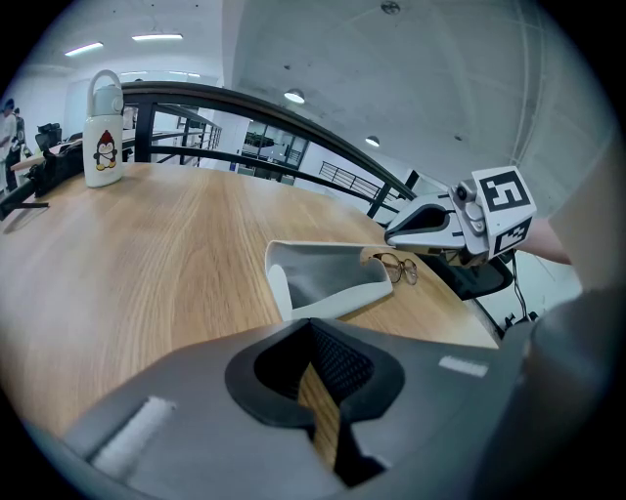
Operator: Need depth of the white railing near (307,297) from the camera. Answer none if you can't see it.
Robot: none
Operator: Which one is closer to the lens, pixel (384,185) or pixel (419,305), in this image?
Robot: pixel (419,305)
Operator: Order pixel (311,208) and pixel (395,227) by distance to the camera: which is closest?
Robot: pixel (395,227)
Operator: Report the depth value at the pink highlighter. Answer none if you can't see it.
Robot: none
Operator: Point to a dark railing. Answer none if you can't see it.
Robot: (294,117)
